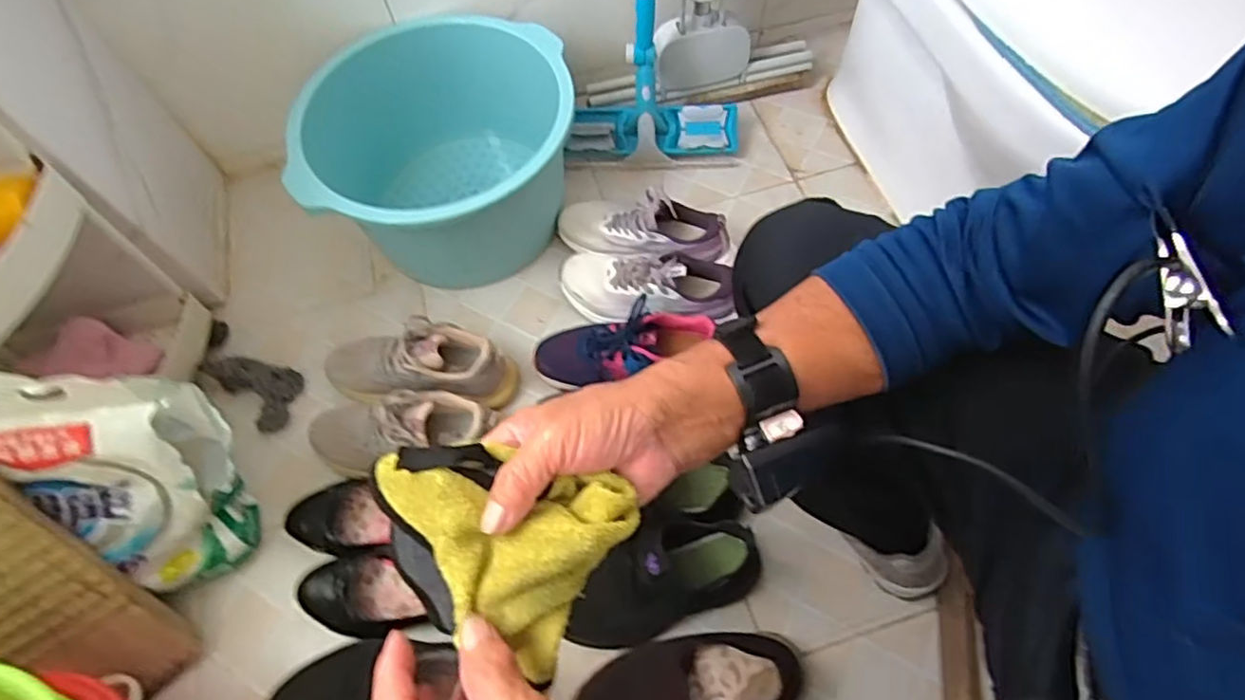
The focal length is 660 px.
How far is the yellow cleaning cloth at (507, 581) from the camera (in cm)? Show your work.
Edge pixels: (375, 464), (586, 583)
Physical span across the line of sight ≈ 13.3 cm
Span in the image = √((586 − 375)² + (583 − 464)²) = 242 px
Depth = focal length × physical span ÷ span in the image = 660 × 13.3 ÷ 242 = 36.3 cm
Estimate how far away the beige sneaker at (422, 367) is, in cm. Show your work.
Edge pixels: (325, 360), (521, 375)
Physical span across the line of sight ≈ 25.5 cm
Span in the image = √((521 − 325)² + (375 − 360)²) = 197 px
Depth = focal length × physical span ÷ span in the image = 660 × 25.5 ÷ 197 = 85.4 cm
